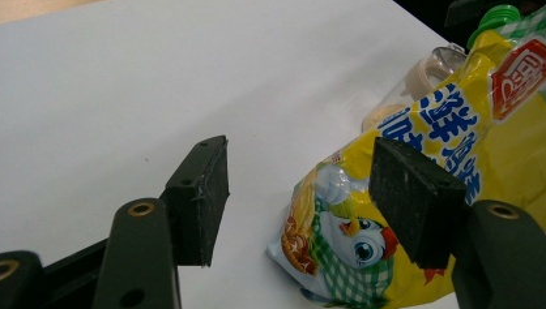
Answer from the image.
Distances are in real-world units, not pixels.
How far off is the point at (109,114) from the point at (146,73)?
5.8 cm
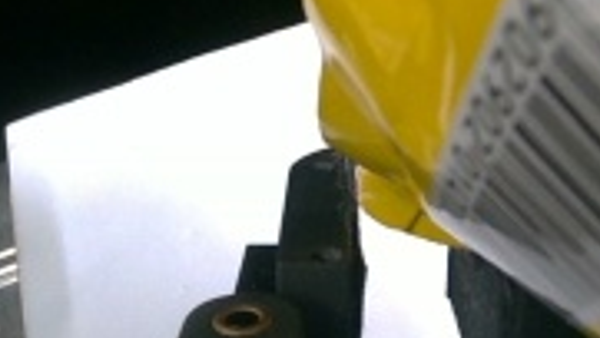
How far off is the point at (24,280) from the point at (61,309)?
2.8 cm
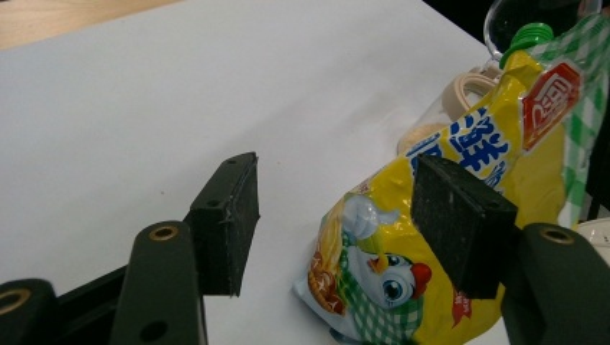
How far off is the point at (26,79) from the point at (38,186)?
10.2 cm
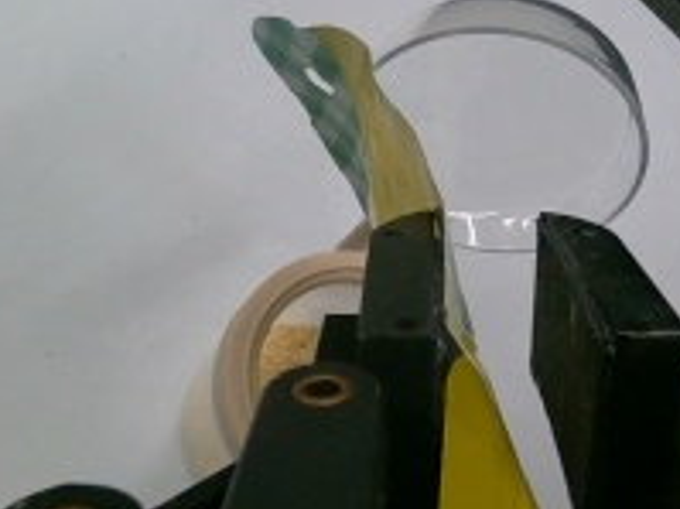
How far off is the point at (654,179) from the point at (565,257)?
34.5 cm
